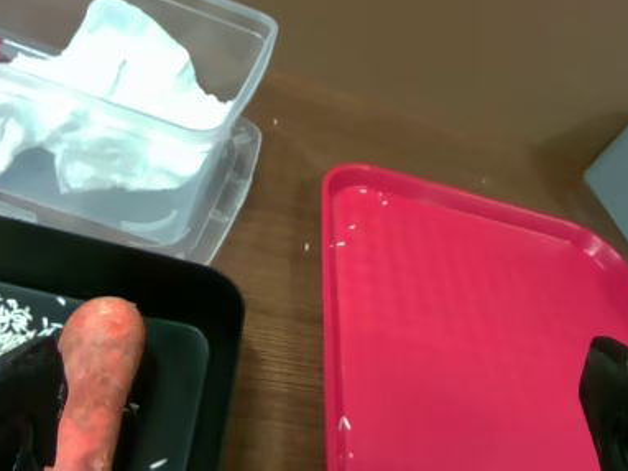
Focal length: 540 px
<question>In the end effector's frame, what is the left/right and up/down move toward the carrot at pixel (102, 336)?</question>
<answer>10 cm to the left, then 10 cm down</answer>
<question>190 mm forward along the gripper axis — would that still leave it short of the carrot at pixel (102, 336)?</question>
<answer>no</answer>
